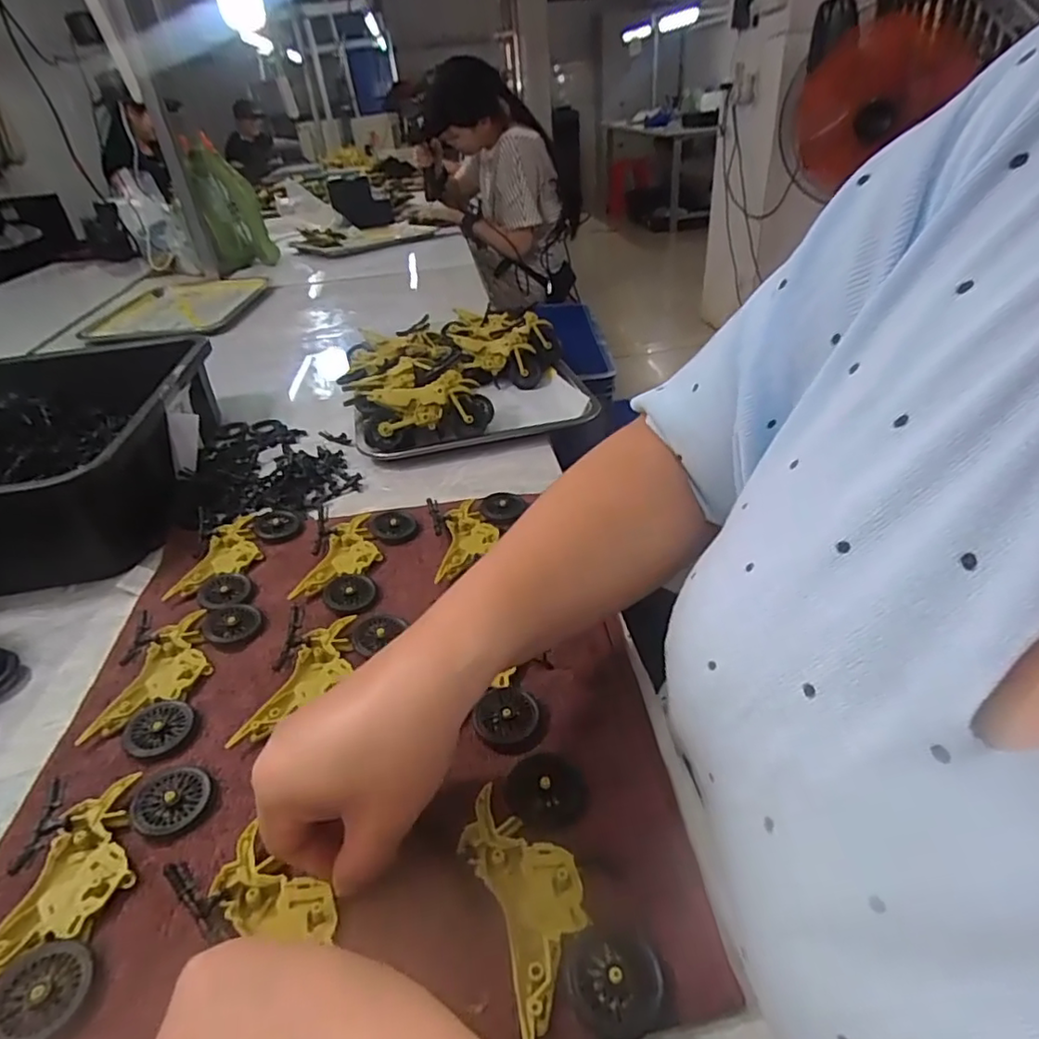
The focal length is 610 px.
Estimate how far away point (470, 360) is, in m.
0.70
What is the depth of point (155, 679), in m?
0.38
